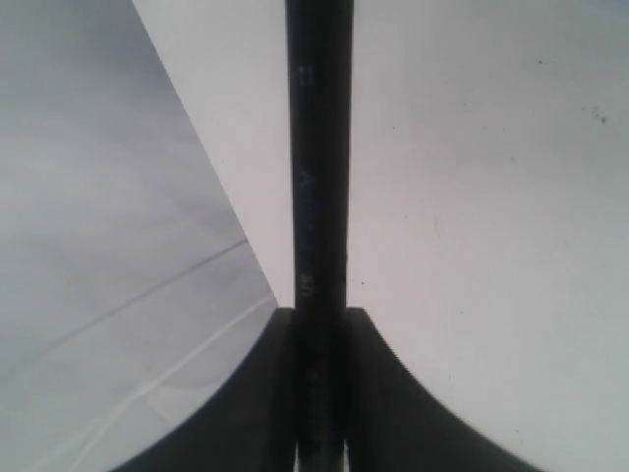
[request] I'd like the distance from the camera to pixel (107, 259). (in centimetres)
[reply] 31.0 cm
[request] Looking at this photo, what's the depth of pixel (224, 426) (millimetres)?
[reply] 70 mm
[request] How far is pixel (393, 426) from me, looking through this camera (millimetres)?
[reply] 70 mm
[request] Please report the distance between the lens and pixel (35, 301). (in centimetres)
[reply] 28.8 cm
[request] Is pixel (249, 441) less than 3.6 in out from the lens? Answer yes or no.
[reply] yes
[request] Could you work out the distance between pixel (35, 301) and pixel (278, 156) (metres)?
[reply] 0.173 m
